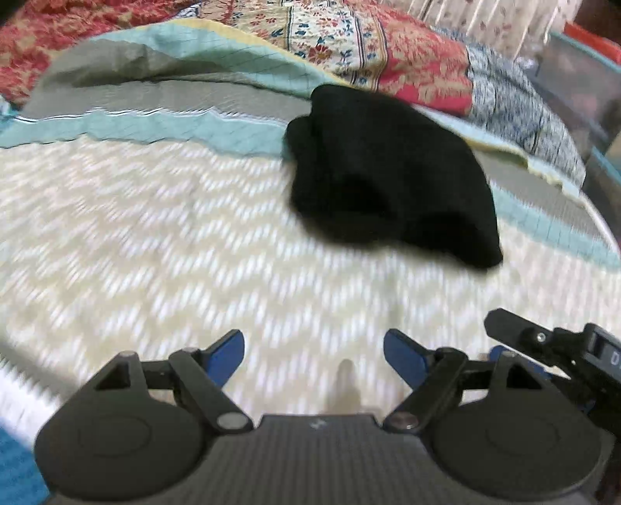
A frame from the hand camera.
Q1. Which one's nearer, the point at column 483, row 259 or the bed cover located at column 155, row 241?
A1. The bed cover located at column 155, row 241

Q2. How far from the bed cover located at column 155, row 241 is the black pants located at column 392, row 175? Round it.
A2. 19 cm

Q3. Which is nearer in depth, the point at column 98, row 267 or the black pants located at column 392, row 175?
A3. The point at column 98, row 267

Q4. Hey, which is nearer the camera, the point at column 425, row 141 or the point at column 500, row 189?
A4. The point at column 425, row 141

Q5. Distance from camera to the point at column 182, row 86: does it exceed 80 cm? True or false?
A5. False

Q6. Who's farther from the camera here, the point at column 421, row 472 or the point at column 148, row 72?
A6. The point at column 148, row 72

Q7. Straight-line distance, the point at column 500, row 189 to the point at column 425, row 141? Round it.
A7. 23 cm

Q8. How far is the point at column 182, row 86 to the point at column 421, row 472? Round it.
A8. 53 cm

